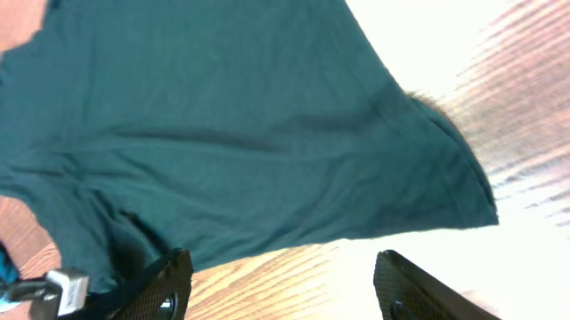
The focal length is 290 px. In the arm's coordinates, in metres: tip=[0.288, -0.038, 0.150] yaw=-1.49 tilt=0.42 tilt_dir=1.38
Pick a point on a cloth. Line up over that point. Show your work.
Cloth: at (216, 132)
Where the gripper would land: (361, 145)
Error right in the picture ≈ -0.144 m
Error up in the picture ≈ -0.002 m
Picture right, in the arm's axes = (cos(yaw), sin(yaw)) = (cos(-1.49), sin(-1.49)) = (0.081, -0.997)
Picture up, in the arm's axes = (-sin(yaw), cos(yaw)) = (0.997, 0.081)
Move = error right × picture right + error up × picture up = -0.144 × (0.081, -0.997) + (-0.002) × (0.997, 0.081) = (-0.014, 0.143) m
Target = tip + move = (0.288, -0.038) + (-0.014, 0.143) = (0.274, 0.105) m
Length of the move = √((-0.014)² + 0.143²) = 0.144 m
Lined up already (within 0.02 m)? 0.144 ≥ 0.02, so no
